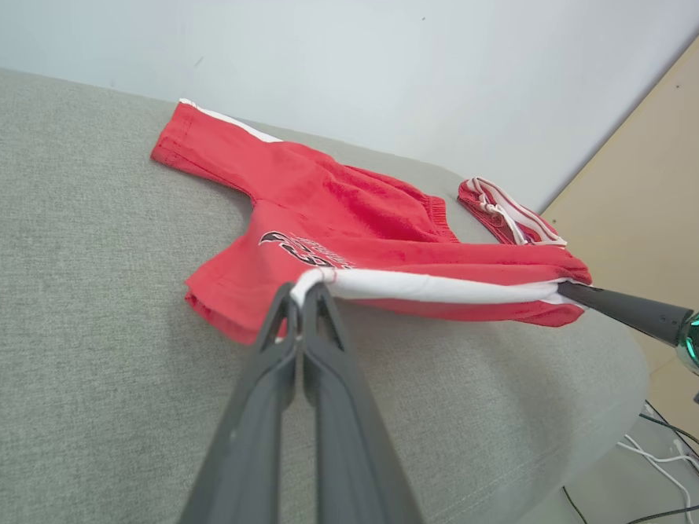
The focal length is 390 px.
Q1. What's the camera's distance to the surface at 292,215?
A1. Its depth is about 28.6 cm.

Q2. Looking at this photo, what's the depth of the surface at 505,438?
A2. I'd say 27.2 cm.

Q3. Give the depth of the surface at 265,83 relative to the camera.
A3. About 66.1 cm from the camera.

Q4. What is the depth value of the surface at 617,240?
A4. Roughly 128.1 cm.

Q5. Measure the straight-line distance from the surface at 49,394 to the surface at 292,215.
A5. Close to 19.2 cm.

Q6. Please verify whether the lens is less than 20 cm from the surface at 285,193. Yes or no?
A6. no

